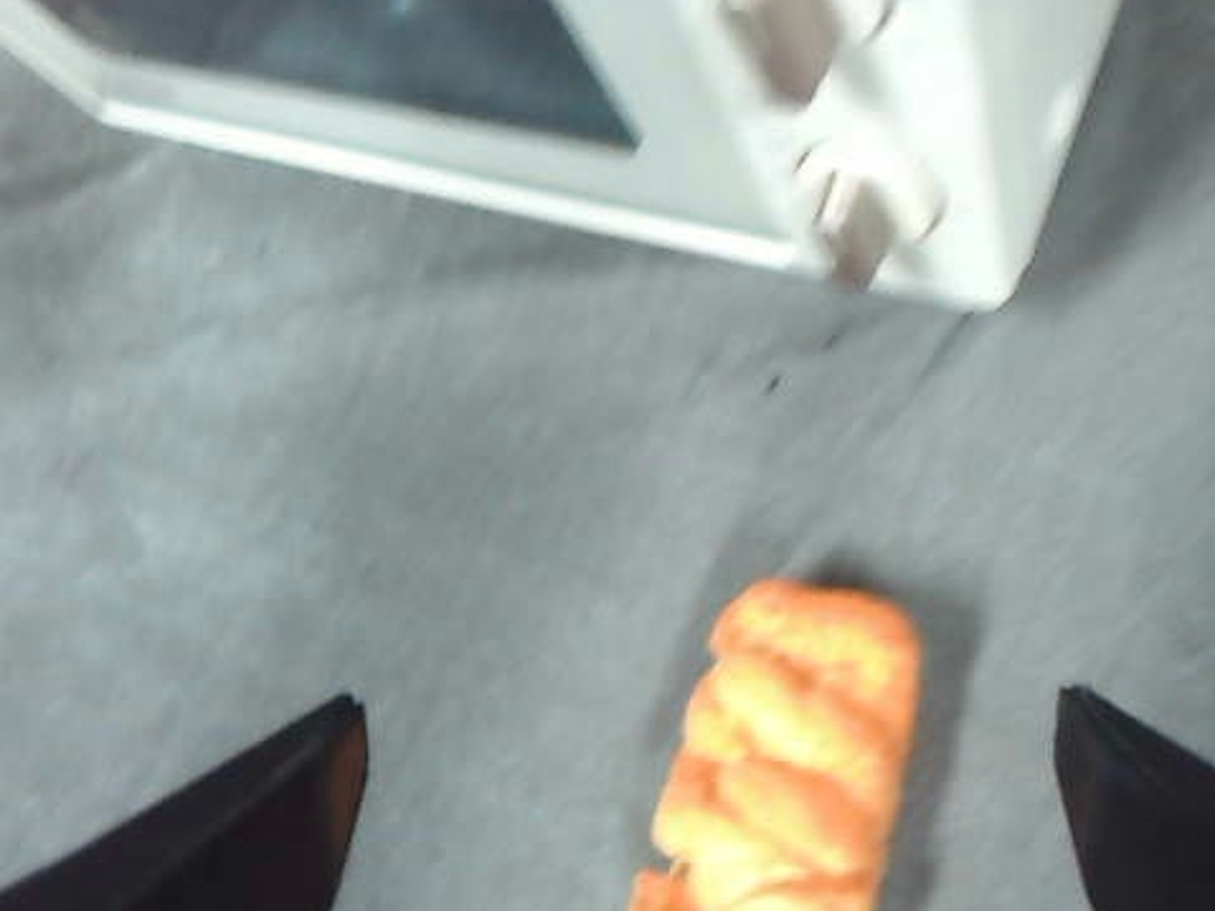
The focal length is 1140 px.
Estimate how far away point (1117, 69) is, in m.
0.365
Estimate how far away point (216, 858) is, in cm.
9.1
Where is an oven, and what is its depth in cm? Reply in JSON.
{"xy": [810, 62], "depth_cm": 21.7}
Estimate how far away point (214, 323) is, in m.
0.437
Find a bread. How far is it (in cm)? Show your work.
Location: (777, 810)
Opposite edges: (667, 777), (888, 834)
Apparent size = sqrt((888 - 667)^2 + (834 - 777)^2) = 228 px
Real size ≈ 5.7 cm
Depth = focal length * real size / apparent size = 1140 * 5.7 / 228 = 28.5 cm
